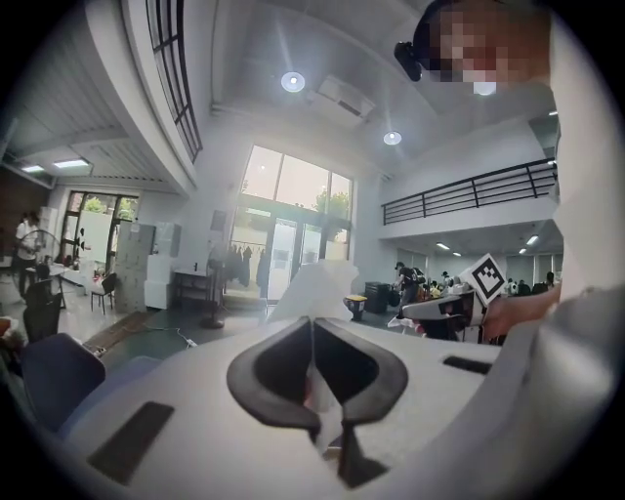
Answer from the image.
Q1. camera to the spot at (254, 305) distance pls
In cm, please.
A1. The camera is 335.7 cm from the spot at (254, 305).

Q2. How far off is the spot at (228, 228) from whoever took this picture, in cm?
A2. Somewhere near 313.8 cm.

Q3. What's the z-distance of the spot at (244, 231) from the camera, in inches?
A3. Its depth is about 138.8 in.

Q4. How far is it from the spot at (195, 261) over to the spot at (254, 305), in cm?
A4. 170.9 cm or so.

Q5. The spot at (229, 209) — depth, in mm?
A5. 3161 mm.

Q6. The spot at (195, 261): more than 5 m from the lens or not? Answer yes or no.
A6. no

